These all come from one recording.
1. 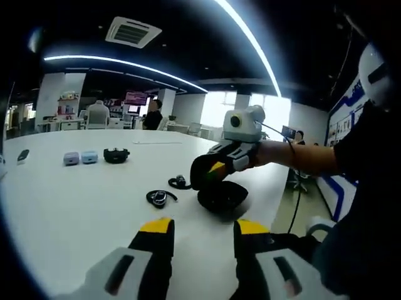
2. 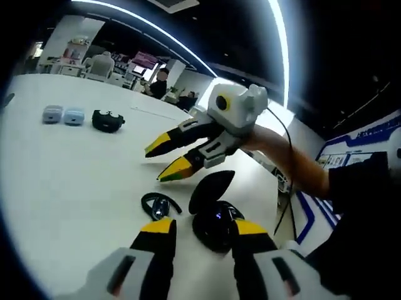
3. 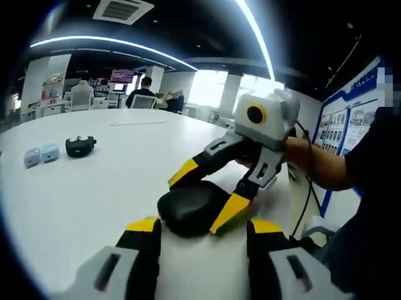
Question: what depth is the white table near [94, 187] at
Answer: Roughly 5.1 inches

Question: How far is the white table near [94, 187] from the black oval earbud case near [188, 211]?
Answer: Roughly 5.2 inches

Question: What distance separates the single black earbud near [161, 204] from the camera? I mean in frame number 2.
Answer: Roughly 5.3 inches

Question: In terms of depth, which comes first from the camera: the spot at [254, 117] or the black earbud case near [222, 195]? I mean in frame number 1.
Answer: The black earbud case near [222, 195]

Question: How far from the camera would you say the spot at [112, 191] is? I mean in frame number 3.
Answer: Roughly 5.4 inches

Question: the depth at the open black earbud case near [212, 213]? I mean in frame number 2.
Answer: Roughly 6.1 inches

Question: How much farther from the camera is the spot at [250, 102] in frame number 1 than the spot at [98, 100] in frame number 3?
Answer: 101.7 inches

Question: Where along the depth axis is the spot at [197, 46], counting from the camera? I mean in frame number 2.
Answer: Roughly 124.2 inches

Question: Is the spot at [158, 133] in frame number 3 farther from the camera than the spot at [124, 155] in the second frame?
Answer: Yes

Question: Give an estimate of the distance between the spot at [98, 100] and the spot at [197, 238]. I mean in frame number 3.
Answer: Roughly 125.8 inches

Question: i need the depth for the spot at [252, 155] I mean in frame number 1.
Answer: Roughly 9.4 inches

